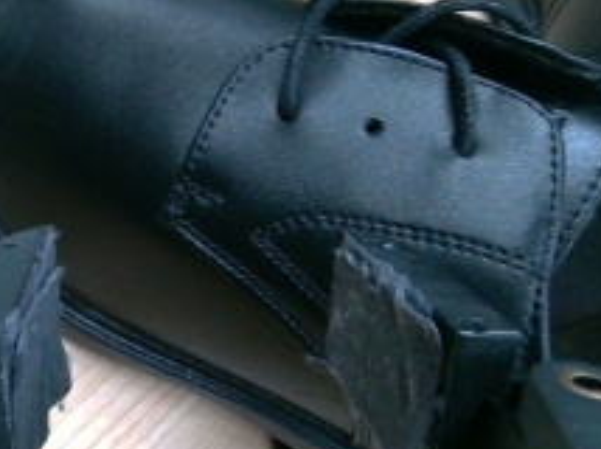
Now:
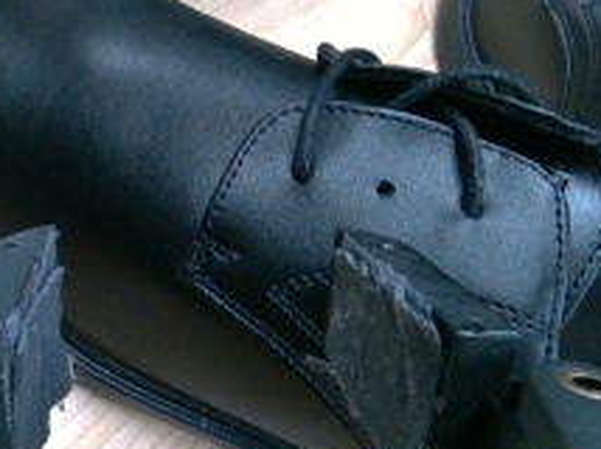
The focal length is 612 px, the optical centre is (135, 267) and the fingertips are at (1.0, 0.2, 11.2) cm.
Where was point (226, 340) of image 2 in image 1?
[209, 287]
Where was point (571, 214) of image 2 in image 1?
[567, 153]
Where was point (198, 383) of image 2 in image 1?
[183, 332]
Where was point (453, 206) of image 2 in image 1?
[444, 144]
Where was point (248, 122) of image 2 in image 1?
[233, 59]
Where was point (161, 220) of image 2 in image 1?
[142, 162]
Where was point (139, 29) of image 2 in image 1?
out of view
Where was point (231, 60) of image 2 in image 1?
out of view
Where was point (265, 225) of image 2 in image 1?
[249, 167]
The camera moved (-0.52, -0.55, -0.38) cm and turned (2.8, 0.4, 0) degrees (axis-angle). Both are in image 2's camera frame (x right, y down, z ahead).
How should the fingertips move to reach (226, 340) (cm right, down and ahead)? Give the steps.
Same point in image 1: (209, 287)
Lens distortion: small
With the camera's turn undone = (209, 287) rotated by (-2.8, -0.4, 0) degrees = (205, 317)
Parallax in y = 317 - 340 = -23 px
Pixels from centre = 317 - 267 = 50 px
Depth = (focal length · move down - pixels from centre · move ahead) / parallax = (612 · (-0.55) - 50 · (-0.38)) / (-23) = (-336.6 - (-19)) / (-23) = -317.6 / (-23) = 13.8 cm
Right of the camera = (x - centre x) · depth / focal length = (226 - 135) · 13.8 / 612 = 2.1 cm
Down from the camera = (y - centre y) · depth / focal length = (340 - 267) · 13.8 / 612 = 1.6 cm
Offset = (right, down, depth) - fingertips = (2.1, 1.6, 13.8) - (1.0, 0.2, 11.2) = (1.1, 1.4, 2.6) cm
Is that point where the fingertips would close? no
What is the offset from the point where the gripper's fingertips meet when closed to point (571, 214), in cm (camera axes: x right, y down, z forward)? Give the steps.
Same point in image 1: (567, 153)
Lens distortion: small
With the camera's turn undone = (567, 153) rotated by (-2.8, -0.4, 0) degrees = (557, 184)
Parallax in y = 184 - 214 = -30 px
Pixels from centre = 184 - 267 = -83 px
Depth = (focal length · move down - pixels from centre · move ahead) / parallax = (612 · (-0.55) - (-83) · (-0.38)) / (-30) = (-336.6 - 31.54) / (-30) = -368.14 / (-30) = 12.3 cm
Right of the camera = (x - centre x) · depth / focal length = (571 - 135) · 12.3 / 612 = 8.8 cm
Down from the camera = (y - centre y) · depth / focal length = (214 - 267) · 12.3 / 612 = -1.1 cm
Offset = (right, down, depth) - fingertips = (8.8, -1.1, 12.3) - (1.0, 0.2, 11.2) = (7.8, -1.3, 1.1) cm
Is that point where the fingertips would close? no
